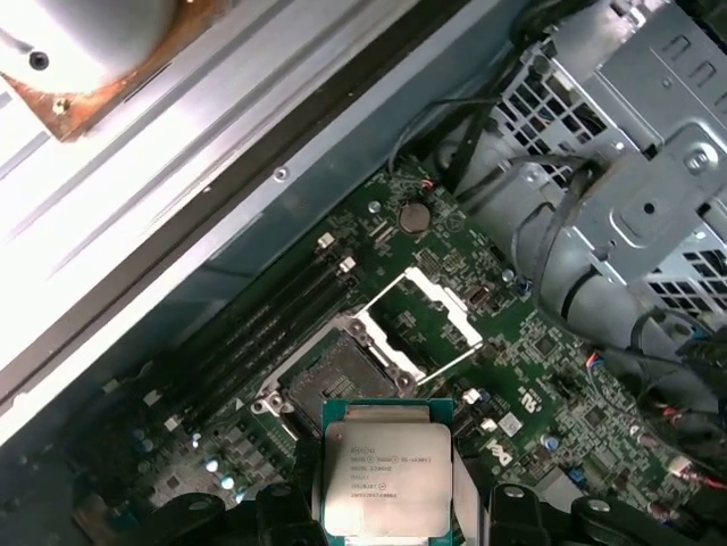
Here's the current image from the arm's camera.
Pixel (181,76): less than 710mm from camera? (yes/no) Yes
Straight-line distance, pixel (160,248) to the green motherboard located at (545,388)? About 258mm
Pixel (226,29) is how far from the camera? About 326mm
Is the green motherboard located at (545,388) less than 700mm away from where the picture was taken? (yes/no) Yes
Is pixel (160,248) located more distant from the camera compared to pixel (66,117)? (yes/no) No
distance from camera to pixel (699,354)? About 246mm
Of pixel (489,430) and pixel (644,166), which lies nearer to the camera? Pixel (644,166)
